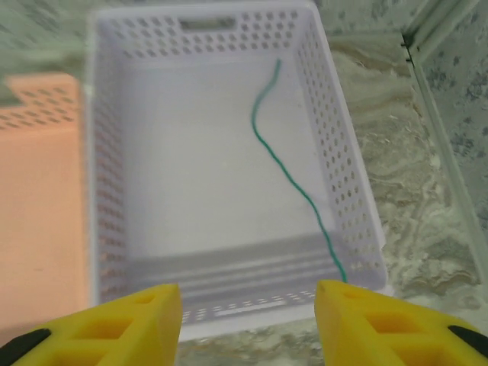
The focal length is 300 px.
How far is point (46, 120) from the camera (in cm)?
33.7
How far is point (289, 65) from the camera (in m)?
0.41
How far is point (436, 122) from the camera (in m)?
0.47
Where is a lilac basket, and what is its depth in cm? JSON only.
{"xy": [345, 183], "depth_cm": 31.5}
